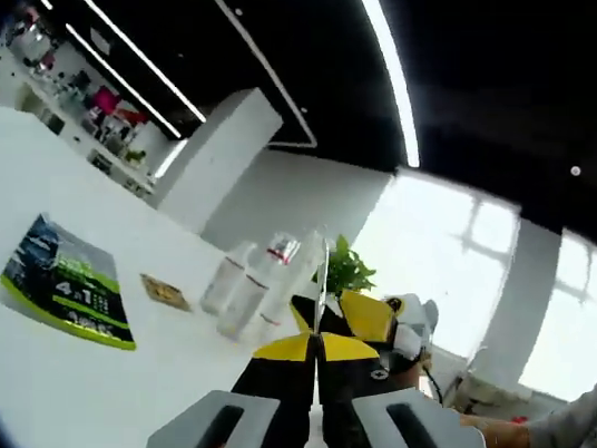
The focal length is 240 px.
### For the point at (x=281, y=175) and the small gold sachet at pixel (x=166, y=291), which is farther from the camera? Answer in a sentence.
The point at (x=281, y=175) is further away.

### The small gold sachet at pixel (x=166, y=291) from the point at (x=281, y=175), distance? Tell me briefly.
Around 11.1 feet, point to point.

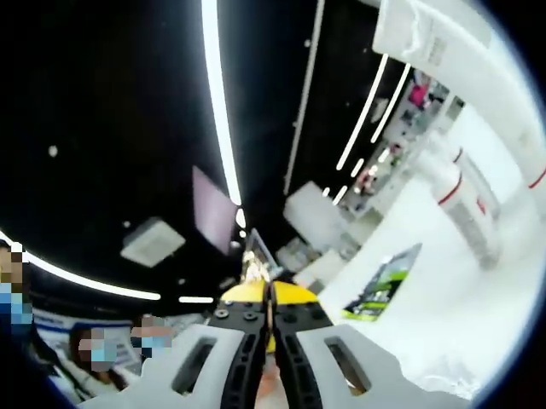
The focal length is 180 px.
### For the point at (x=142, y=156) and the green printed booklet at pixel (x=384, y=285), which is farther from the camera? Answer in a sentence.
The point at (x=142, y=156) is further away.

### The point at (x=206, y=213) from the green printed booklet at pixel (x=384, y=285), distance? Tell me briefly.
Around 3.5 feet, point to point.

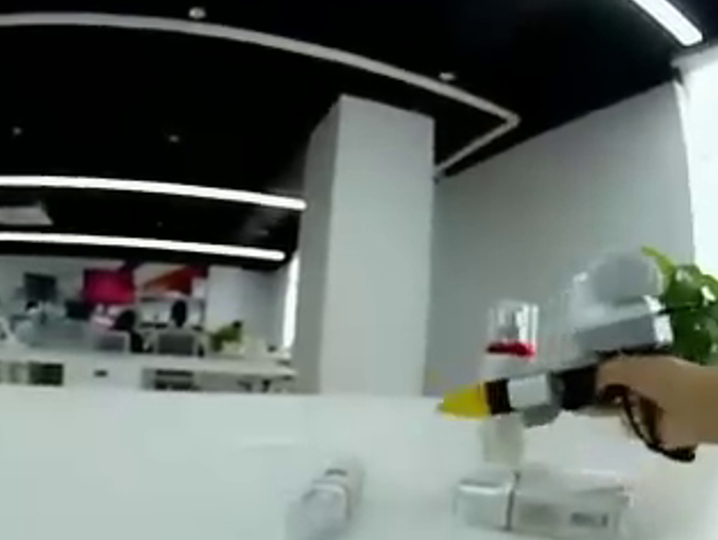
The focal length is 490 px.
### For the point at (x=673, y=1) and the point at (x=410, y=108), which is farther from the camera? Answer in a sentence.
The point at (x=410, y=108) is further away.

### The point at (x=293, y=422) from the point at (x=410, y=108), distance? Tell me briefly.
Around 10.0 feet, point to point.

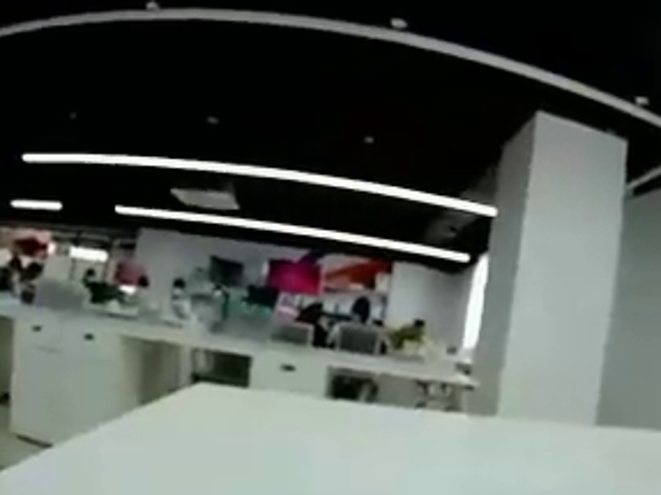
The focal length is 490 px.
### For the white table at pixel (x=171, y=482) and the point at (x=79, y=358), which is farther from the camera? Answer in a sentence.
The point at (x=79, y=358) is further away.

### The white table at pixel (x=171, y=482) from the point at (x=346, y=286), distance? Tell me briefly.
Around 16.1 feet, point to point.

